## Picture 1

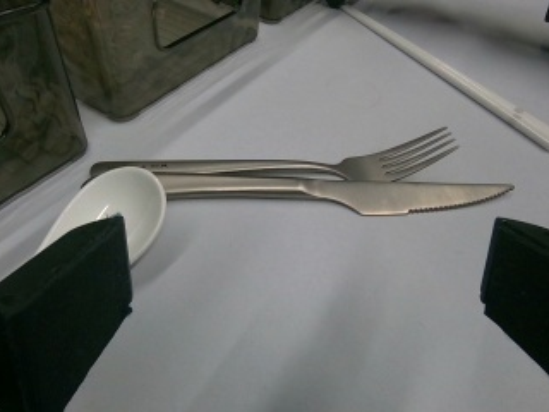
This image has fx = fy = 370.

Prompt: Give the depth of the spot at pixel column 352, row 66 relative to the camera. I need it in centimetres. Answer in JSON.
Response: {"estimate_cm": 29.2}

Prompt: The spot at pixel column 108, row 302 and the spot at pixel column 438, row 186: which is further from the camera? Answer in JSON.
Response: {"estimate": "spot at pixel column 438, row 186"}

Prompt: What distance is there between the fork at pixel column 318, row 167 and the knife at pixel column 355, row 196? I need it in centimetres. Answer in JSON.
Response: {"estimate_cm": 2.7}

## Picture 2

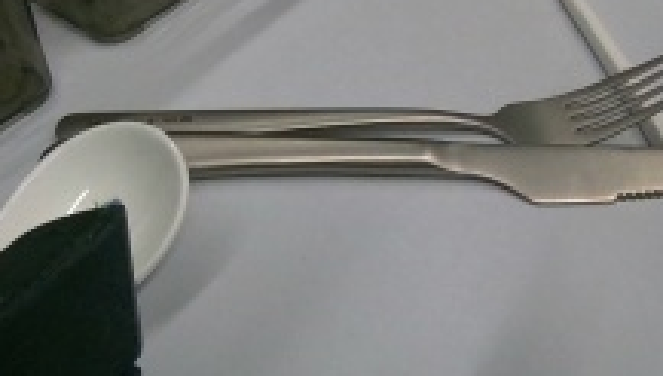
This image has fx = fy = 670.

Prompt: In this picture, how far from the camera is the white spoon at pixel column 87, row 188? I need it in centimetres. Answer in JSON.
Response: {"estimate_cm": 17.5}

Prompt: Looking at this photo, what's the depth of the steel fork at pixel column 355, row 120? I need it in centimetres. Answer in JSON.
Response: {"estimate_cm": 20.7}

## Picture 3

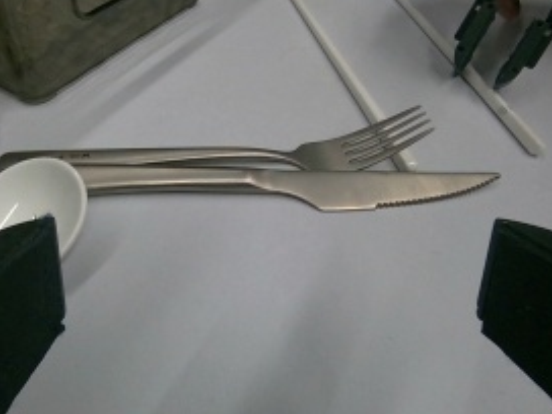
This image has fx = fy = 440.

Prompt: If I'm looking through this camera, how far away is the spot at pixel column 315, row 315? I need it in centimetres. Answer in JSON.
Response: {"estimate_cm": 16.5}

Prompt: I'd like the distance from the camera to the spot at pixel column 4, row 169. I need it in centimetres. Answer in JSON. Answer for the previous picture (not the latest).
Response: {"estimate_cm": 19.1}

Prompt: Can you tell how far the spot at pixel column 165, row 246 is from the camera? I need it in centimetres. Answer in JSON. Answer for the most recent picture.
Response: {"estimate_cm": 17.0}

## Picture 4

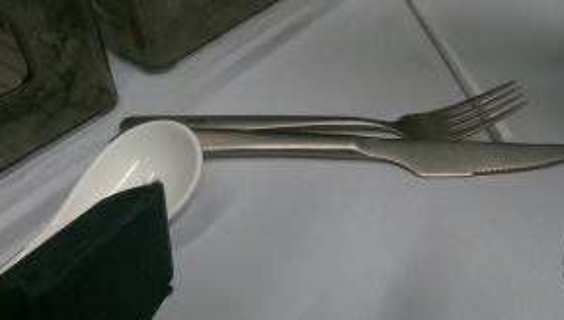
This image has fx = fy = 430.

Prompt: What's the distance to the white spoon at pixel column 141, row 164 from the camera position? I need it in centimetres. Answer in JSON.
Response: {"estimate_cm": 18.0}

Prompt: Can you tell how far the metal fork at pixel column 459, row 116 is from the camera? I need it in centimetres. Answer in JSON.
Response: {"estimate_cm": 22.1}

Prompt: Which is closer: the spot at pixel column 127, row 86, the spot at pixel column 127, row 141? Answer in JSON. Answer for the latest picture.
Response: {"estimate": "spot at pixel column 127, row 141"}

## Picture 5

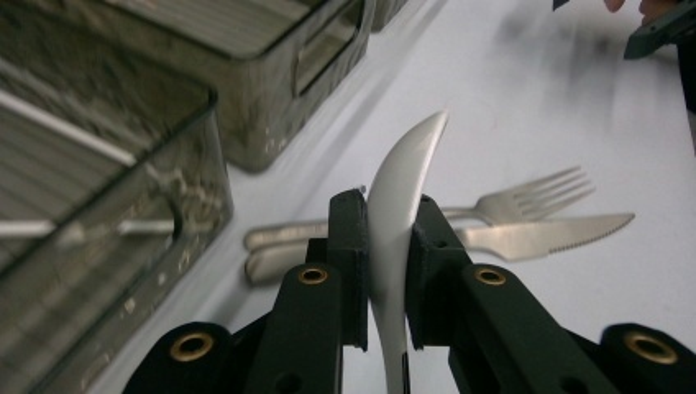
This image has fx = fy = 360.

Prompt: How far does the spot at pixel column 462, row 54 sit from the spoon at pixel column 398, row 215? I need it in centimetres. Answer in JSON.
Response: {"estimate_cm": 25.3}

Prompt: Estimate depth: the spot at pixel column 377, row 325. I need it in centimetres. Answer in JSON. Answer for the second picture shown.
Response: {"estimate_cm": 16.5}

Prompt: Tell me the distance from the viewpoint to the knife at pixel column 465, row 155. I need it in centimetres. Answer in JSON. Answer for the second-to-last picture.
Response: {"estimate_cm": 20.0}

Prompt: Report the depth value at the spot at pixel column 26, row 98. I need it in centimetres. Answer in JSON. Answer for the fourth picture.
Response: {"estimate_cm": 17.8}

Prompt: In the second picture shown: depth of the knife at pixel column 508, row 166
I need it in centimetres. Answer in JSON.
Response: {"estimate_cm": 19.8}

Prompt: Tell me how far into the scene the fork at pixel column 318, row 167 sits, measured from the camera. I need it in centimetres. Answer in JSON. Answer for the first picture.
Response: {"estimate_cm": 20.8}

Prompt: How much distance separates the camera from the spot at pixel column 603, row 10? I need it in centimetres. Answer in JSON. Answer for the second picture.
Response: {"estimate_cm": 25.9}

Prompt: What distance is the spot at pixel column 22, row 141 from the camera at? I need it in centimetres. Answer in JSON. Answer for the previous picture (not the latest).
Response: {"estimate_cm": 18.6}

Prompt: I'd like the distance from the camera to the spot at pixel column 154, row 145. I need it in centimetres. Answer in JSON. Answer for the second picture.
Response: {"estimate_cm": 17.0}

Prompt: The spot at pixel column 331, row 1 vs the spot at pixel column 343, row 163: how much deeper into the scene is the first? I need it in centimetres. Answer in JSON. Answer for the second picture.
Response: {"estimate_cm": 5.5}

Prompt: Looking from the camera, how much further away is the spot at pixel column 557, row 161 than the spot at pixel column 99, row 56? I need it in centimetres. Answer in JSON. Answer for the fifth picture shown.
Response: {"estimate_cm": 10.0}

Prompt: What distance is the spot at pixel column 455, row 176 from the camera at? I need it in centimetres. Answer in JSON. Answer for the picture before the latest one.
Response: {"estimate_cm": 19.3}

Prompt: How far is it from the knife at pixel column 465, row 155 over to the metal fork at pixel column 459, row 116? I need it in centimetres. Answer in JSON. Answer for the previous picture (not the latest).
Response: {"estimate_cm": 3.1}

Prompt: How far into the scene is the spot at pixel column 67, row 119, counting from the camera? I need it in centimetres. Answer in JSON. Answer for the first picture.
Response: {"estimate_cm": 17.9}

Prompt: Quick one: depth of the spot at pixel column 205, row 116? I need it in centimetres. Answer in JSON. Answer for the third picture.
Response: {"estimate_cm": 22.3}

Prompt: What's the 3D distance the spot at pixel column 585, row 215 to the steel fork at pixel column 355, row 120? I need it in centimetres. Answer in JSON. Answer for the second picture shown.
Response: {"estimate_cm": 7.5}

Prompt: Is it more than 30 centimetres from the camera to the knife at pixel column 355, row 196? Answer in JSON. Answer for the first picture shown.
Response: {"estimate": false}

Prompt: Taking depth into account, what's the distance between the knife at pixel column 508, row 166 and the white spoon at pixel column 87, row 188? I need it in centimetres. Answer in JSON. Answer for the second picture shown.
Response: {"estimate_cm": 11.8}

